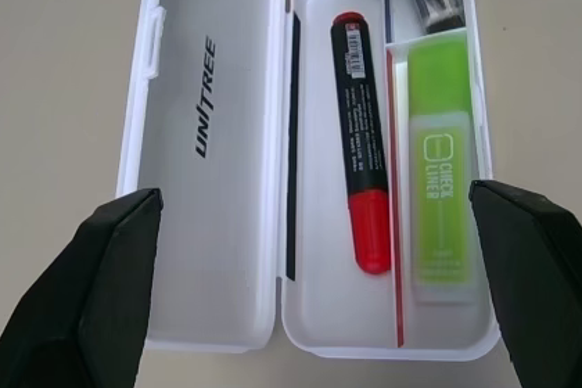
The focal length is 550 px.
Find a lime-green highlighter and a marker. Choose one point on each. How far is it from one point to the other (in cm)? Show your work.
Lime-green highlighter: at (439, 108), depth ~ 23.5 cm
Marker: at (351, 43), depth ~ 25.6 cm
Offset across the image ~ 4.8 cm
Depth offset = 25.6 - 23.5 = 2.1 cm
Total distance = sqrt(offset across the image**2 + depth offset**2) = sqrt(4.8**2 + 2.1**2) = 5.2 cm
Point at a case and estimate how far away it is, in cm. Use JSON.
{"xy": [230, 118], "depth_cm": 23.7}
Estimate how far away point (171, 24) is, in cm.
20.9
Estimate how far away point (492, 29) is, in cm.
24.6
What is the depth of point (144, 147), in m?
0.182
